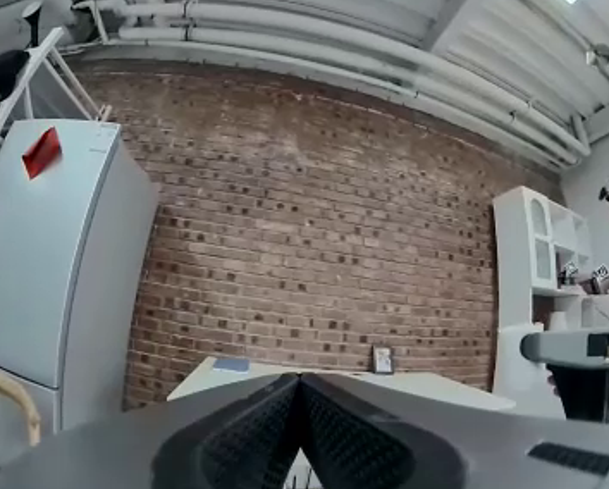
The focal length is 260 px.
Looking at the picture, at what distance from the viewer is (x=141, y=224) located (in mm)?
1056

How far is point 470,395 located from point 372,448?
1.252 meters

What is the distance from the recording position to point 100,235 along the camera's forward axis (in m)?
0.737

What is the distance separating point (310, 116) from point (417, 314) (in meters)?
1.359

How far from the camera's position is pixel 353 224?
1441 millimetres

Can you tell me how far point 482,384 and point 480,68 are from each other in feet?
7.452

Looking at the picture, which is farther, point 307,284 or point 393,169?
point 393,169

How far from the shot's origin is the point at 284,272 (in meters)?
1.310

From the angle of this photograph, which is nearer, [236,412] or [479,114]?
[236,412]

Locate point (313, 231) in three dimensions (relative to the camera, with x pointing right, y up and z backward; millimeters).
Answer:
(51, 69, -1387)

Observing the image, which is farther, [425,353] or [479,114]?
[479,114]

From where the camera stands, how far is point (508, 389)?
125.2cm

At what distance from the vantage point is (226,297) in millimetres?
1229

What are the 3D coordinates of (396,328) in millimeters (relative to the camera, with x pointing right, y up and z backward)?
(511, -461, -1361)

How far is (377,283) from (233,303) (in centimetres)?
77.4

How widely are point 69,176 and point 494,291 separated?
2.292 metres

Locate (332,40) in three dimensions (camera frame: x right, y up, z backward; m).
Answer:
(0.180, 1.250, -1.361)

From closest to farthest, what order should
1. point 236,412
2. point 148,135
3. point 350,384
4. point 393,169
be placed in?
point 236,412 < point 350,384 < point 148,135 < point 393,169

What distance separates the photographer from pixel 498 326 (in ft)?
4.906

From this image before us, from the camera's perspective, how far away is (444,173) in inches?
65.47

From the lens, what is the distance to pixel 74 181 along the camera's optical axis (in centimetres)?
63.2

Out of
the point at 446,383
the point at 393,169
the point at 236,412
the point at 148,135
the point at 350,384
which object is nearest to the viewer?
the point at 236,412

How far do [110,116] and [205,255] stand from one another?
1120mm
